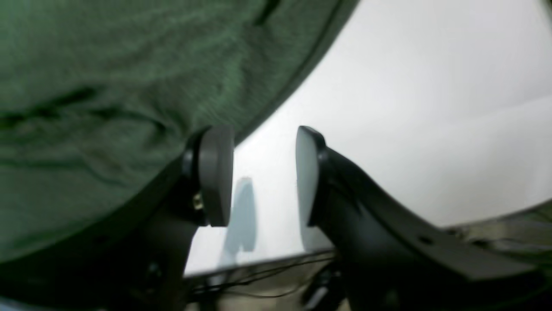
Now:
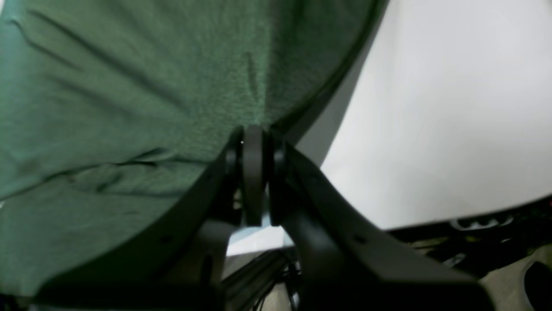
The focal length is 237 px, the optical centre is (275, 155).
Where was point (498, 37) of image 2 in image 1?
[416, 100]
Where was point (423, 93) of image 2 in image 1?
[365, 131]
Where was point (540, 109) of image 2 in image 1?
[437, 157]
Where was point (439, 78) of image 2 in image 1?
[377, 121]
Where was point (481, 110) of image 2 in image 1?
[402, 152]
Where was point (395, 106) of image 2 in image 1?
[344, 138]
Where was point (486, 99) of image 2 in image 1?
[406, 144]
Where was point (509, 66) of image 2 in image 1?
[421, 123]
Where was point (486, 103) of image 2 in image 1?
[406, 147]
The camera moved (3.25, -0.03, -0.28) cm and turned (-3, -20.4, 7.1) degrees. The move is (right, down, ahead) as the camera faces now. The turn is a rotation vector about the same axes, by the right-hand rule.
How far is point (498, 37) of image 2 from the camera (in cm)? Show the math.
Same point in image 1: (416, 100)
Lens distortion: small
Without the rotation = (416, 100) rotated by (3, 20.4, -7.1) degrees = (560, 34)
Shift in x = 560 - 498 = 62 px
Pixels from centre = 560 - 275 = 285 px
Depth = (focal length * move right - pixels from centre * move ahead) / shift = (237 * 3.25 - 285 * (-0.28)) / 62 = (770.25 - (-79.8)) / 62 = 850.05 / 62 = 13.7 cm
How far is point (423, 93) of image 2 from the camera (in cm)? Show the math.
Same point in image 1: (365, 131)
Lens distortion: small
Without the rotation = (365, 131) rotated by (3, 20.4, -7.1) degrees = (478, 91)
Shift in x = 478 - 423 = 55 px
Pixels from centre = 478 - 275 = 203 px
Depth = (focal length * move right - pixels from centre * move ahead) / shift = (237 * 3.25 - 203 * (-0.28)) / 55 = (770.25 - (-56.84)) / 55 = 827.09 / 55 = 15.0 cm
